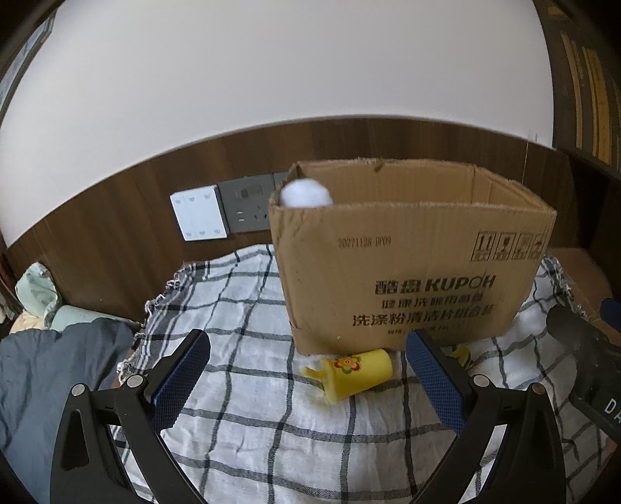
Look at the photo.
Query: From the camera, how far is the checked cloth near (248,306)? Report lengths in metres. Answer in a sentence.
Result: It's 0.286 m away.
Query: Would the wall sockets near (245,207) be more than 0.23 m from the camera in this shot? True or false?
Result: true
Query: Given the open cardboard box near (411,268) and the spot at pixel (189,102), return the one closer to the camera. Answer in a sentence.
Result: The closer one is the open cardboard box near (411,268).
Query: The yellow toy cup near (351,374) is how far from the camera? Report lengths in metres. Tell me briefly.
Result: Depth: 0.172 m.
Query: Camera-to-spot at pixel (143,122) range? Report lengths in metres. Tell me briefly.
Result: Maybe 0.303 m.
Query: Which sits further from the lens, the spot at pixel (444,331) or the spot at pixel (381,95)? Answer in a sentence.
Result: The spot at pixel (381,95) sits farther back.
